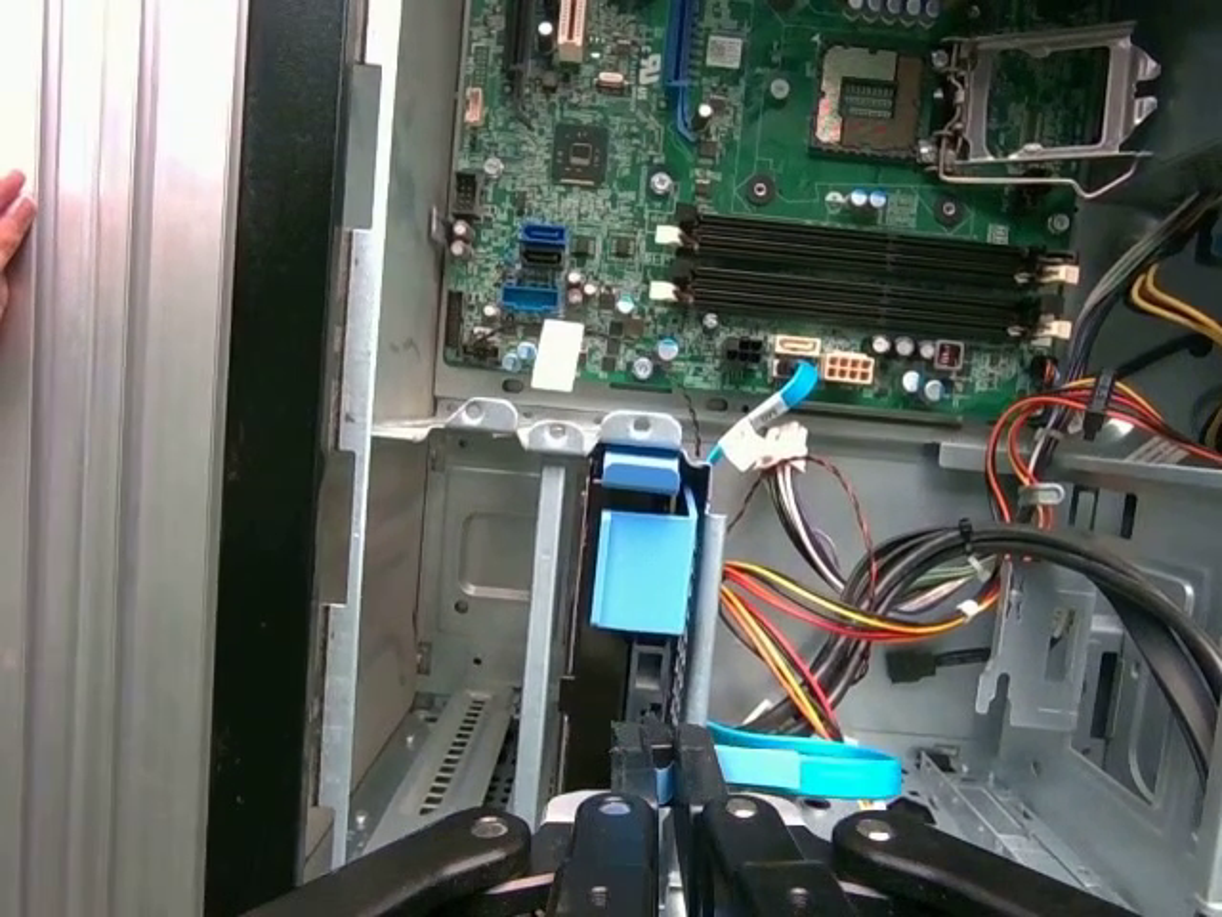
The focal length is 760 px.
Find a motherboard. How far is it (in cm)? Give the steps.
Position in the image: (707, 182)
Endpoints: (452, 185), (1074, 212)
Apparent size = √((1074 - 452)² + (212 - 185)²) = 623 px
Actual size ≈ 24.2 cm
Distance from the camera = focal length × actual size / apparent size = 760 × 24.2 / 623 = 29.5 cm
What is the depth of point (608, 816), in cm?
10.8
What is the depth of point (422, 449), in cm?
30.2
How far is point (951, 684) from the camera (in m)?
0.33
